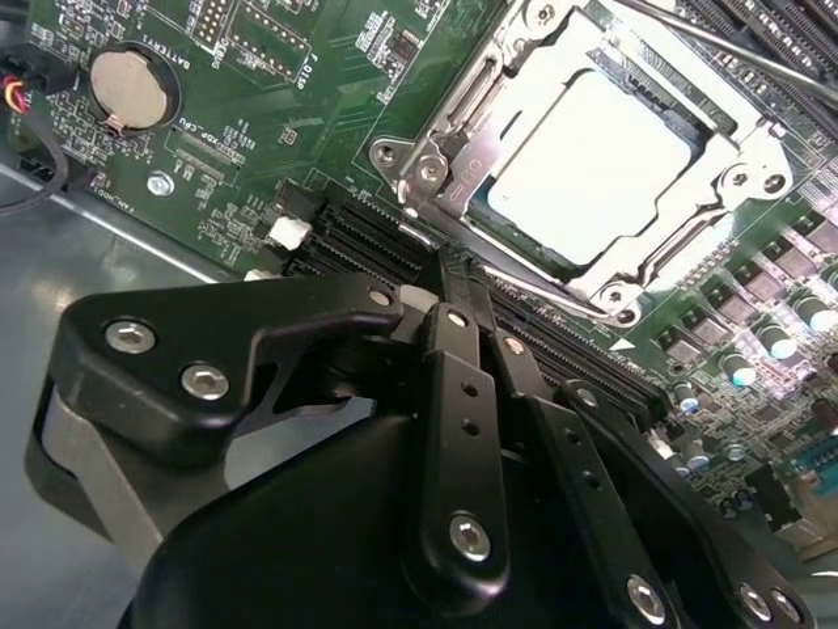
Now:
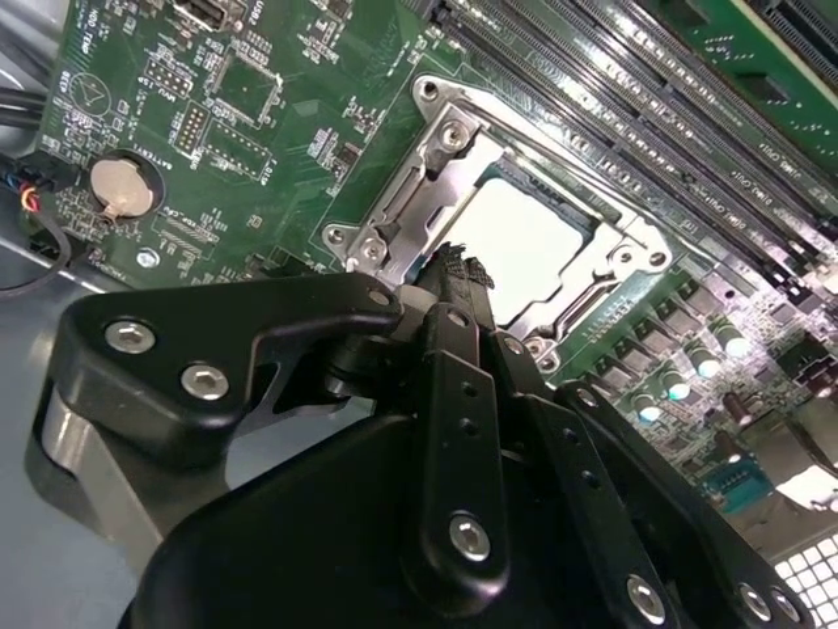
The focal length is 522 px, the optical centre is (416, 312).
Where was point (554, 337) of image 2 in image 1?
[639, 282]
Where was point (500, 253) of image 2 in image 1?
[585, 174]
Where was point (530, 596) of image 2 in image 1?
on the gripper
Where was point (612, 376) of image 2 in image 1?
[704, 330]
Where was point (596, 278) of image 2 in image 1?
[698, 208]
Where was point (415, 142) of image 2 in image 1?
[492, 26]
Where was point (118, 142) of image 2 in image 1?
[124, 32]
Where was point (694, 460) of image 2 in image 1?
[784, 433]
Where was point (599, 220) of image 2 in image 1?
[711, 131]
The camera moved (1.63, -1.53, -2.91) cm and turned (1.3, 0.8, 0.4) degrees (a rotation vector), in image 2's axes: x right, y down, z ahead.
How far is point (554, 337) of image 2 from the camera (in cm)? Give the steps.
In image 1: (639, 282)
Lens distortion: small
With the camera's turn undone = (639, 282) rotated by (-1.3, -0.8, -0.4) degrees = (630, 292)
Disparity in x = 630 − 554 = 76 px
Pixels from centre = 630 − 416 = 214 px
Depth = (focal length × move right − pixels from centre × move ahead) / disparity = (522 × 1.63 − 214 × (-2.91)) / 76 = (850.86 − (-622.74)) / 76 = 1473.6 / 76 = 19.4 cm
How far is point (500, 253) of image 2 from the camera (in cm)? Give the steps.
In image 1: (585, 174)
Lens distortion: small
With the camera's turn undone = (585, 174) rotated by (-1.3, -0.8, -0.4) degrees = (575, 186)
Disparity in x = 575 − 500 = 75 px
Pixels from centre = 575 − 416 = 159 px
Depth = (focal length × move right − pixels from centre × move ahead) / disparity = (522 × 1.63 − 159 × (-2.91)) / 75 = (850.86 − (-462.69)) / 75 = 1313.55 / 75 = 17.5 cm
